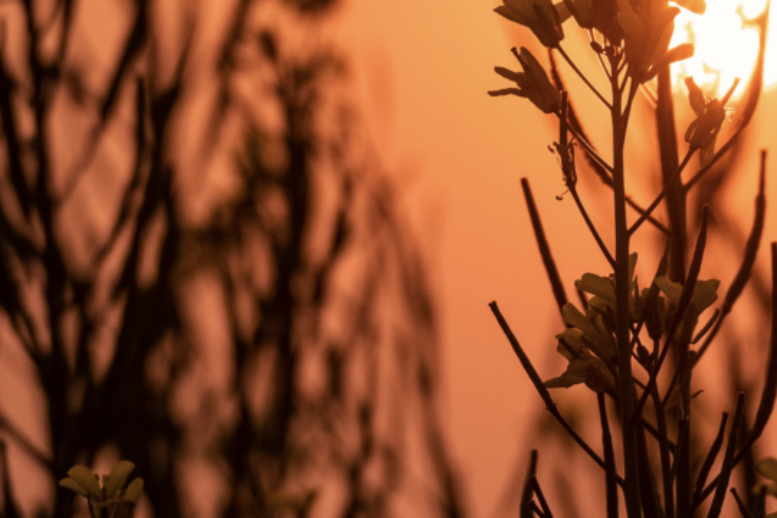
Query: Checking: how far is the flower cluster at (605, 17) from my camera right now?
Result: around 29.2 cm
